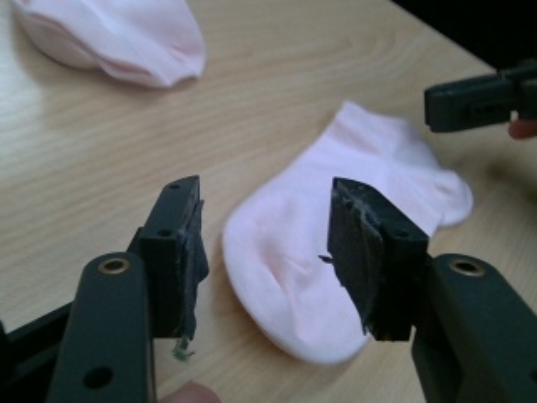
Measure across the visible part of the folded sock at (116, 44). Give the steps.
Physical span ≈ 9.1 cm
Opposite edges: (34, 44), (203, 44)
Span in the image = 203 - 34 = 169 px
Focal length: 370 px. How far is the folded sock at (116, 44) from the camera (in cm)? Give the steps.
Depth = focal length * physical span / span in the image = 370 * 9.1 / 169 = 19.9 cm
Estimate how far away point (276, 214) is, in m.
0.159
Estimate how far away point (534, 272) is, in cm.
20.1
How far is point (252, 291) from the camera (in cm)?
13.0
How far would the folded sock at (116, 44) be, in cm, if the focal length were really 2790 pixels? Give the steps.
Depth = focal length * physical span / span in the image = 2790 * 9.1 / 169 = 150.2 cm
